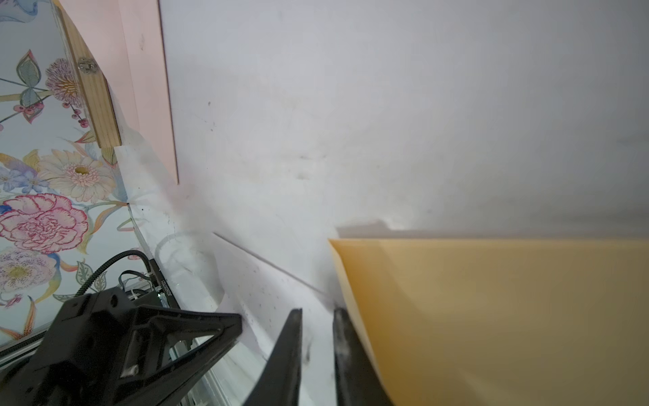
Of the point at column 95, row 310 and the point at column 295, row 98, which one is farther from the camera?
I think the point at column 95, row 310.
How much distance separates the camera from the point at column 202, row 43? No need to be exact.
About 11 cm from the camera.
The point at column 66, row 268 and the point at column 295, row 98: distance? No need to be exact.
It's about 86 cm.
